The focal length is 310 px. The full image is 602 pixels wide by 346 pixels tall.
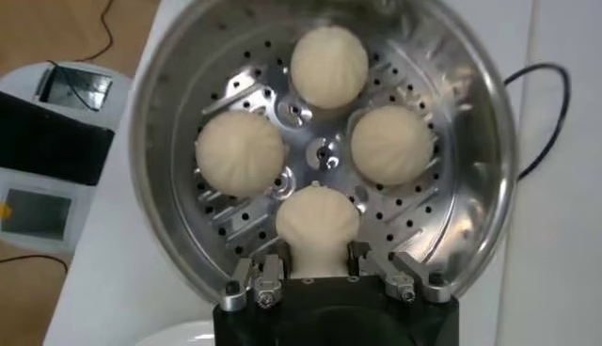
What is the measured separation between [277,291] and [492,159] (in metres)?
0.216

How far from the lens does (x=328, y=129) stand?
0.960ft

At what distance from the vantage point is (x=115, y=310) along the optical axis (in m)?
0.396

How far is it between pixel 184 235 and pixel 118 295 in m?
0.221

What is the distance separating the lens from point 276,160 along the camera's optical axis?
0.868 ft

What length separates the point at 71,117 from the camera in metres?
0.888

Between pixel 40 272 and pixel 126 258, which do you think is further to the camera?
pixel 40 272

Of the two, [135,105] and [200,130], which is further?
[200,130]

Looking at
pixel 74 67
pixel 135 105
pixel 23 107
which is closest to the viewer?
pixel 135 105

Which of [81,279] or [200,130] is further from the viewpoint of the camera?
[81,279]

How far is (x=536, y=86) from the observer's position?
1.632 ft

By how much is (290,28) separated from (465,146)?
0.643ft

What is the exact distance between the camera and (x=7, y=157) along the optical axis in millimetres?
689

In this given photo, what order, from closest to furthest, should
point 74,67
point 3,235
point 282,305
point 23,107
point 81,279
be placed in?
1. point 282,305
2. point 81,279
3. point 23,107
4. point 3,235
5. point 74,67

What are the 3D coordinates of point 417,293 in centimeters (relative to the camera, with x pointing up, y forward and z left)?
(-5.7, 15.2, -5.6)

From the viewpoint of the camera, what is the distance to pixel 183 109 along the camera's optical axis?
0.271 m

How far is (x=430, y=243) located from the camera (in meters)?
0.283

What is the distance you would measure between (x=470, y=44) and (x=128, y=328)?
49.6 cm

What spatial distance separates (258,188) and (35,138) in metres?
0.753

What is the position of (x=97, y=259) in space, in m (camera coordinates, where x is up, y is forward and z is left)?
(-0.105, 0.403, 0.271)

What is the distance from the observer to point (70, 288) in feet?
1.289

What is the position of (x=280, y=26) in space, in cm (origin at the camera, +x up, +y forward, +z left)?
(14.4, 29.1, 2.1)

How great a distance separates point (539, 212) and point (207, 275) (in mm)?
518
